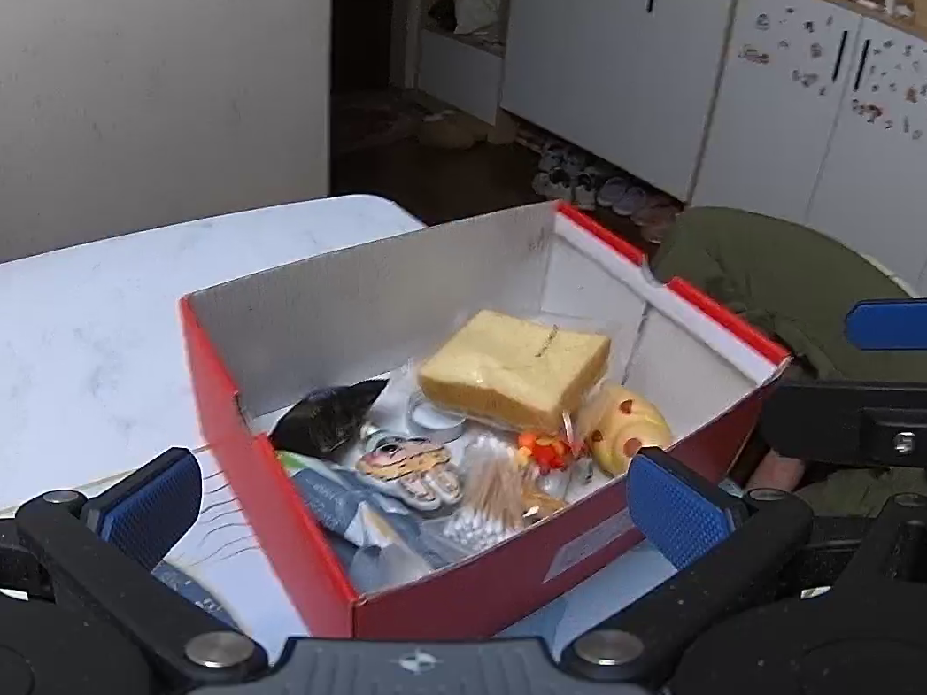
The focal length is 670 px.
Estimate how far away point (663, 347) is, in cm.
39.4
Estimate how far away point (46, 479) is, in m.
0.355
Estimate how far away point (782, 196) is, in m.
1.692
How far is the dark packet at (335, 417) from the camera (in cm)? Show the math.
Physical span: about 4.1 cm
Edge pixels: (310, 393), (359, 440)
Span in the image = sqrt((359 - 310)^2 + (440 - 393)^2) = 68 px
Distance from the camera = focal length * physical span / span in the image = 670 * 4.1 / 68 = 40.4 cm
